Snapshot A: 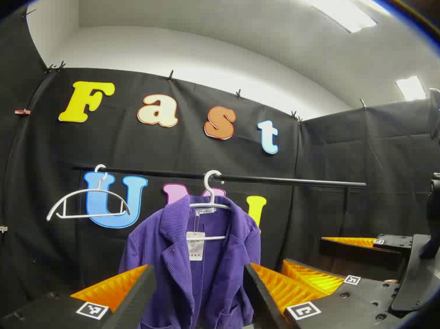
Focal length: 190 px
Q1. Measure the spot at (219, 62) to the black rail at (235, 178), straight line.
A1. roughly 1774 mm

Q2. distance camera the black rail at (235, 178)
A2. roughly 444 mm

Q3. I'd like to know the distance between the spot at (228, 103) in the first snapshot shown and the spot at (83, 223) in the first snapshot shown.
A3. roughly 1169 mm

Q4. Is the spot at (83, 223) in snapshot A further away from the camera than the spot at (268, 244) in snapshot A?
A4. no

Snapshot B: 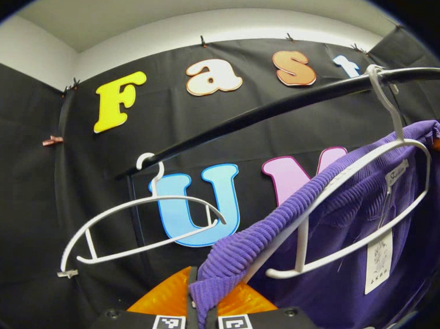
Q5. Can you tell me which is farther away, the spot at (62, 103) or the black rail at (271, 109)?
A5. the spot at (62, 103)

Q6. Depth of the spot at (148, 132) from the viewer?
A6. roughly 671 mm

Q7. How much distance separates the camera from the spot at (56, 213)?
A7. roughly 572 mm

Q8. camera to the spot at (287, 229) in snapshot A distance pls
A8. roughly 1164 mm

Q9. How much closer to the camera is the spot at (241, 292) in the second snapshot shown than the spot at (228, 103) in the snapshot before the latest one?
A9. 1100 mm

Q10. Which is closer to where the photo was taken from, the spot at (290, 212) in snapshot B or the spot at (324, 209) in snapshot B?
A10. the spot at (290, 212) in snapshot B

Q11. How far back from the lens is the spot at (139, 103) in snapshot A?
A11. roughly 929 mm

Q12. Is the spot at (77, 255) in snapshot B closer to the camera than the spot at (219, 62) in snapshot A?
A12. yes

